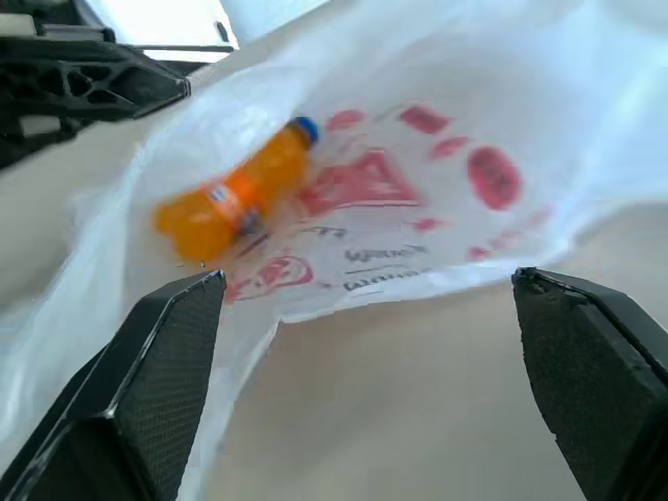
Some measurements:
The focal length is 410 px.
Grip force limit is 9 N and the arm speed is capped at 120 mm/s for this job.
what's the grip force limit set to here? The grip force limit is 9 N.
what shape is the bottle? It's roughly cylindrical, with a narrower waist and a neck tapering to the cap.
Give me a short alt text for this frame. A small drink bottle lies on a white plastic bag with red print, seen between two black gripper fingers.
Estimate how far the spot at pixel (552, 357) lies from the spot at pixel (157, 70) in the physical scene. 14.1 centimeters
Range to the orange bottle @ (235, 193)? 27.0 centimeters
What's the length of the vector from the spot at pixel (156, 449) to the orange bottle @ (235, 193)? 22.0 centimeters
Work out which of the spot at pixel (585, 403) and the spot at pixel (485, 172) is closer to the camera. the spot at pixel (585, 403)
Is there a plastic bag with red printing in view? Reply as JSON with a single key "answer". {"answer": "yes"}
